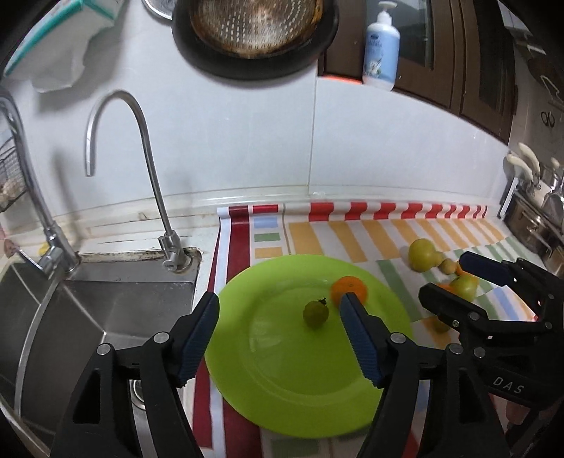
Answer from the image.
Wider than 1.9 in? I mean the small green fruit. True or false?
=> false
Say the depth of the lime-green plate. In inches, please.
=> roughly 6.5 in
